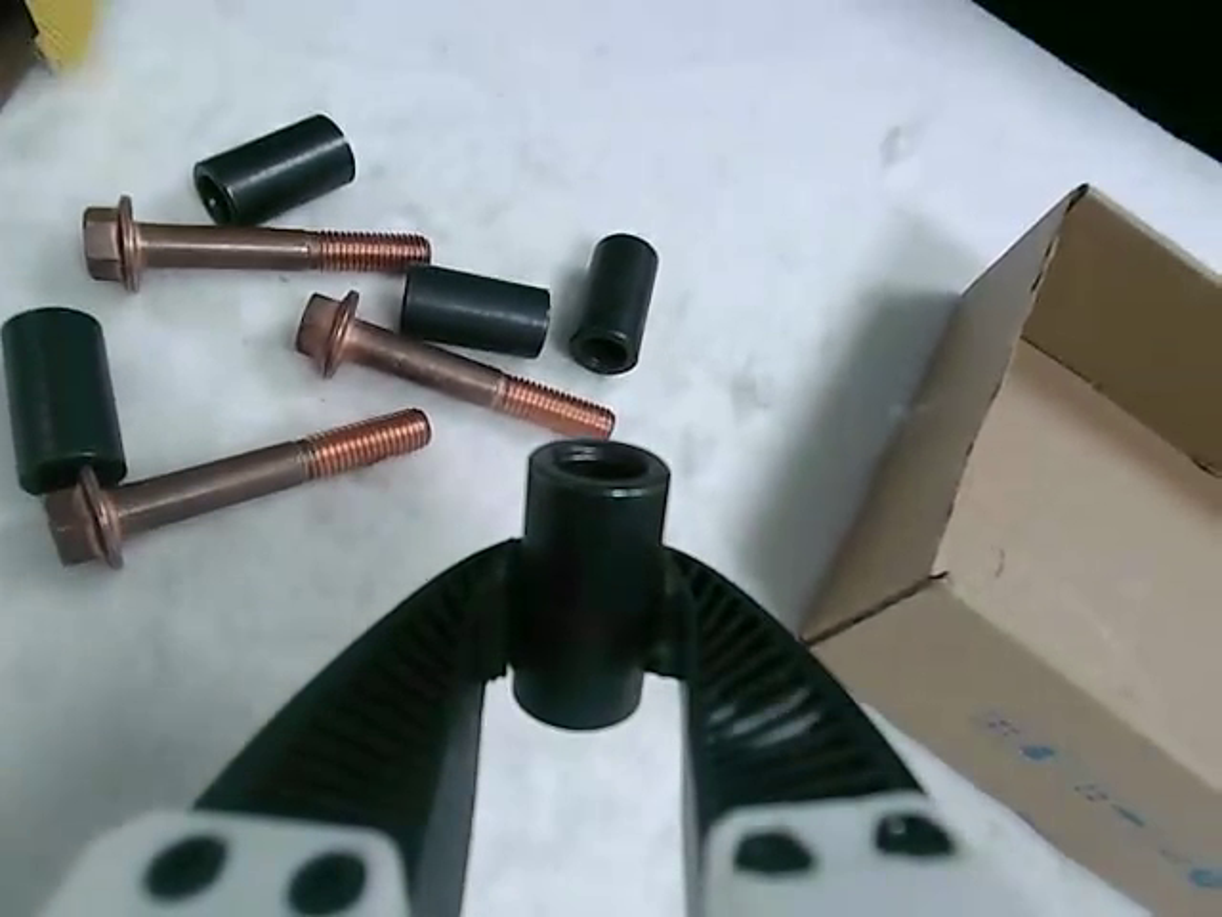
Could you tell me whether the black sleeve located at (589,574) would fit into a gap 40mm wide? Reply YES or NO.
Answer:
YES
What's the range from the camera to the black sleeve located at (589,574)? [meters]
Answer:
Roughly 0.115m.
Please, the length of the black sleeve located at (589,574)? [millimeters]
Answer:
Somewhere around 42mm.
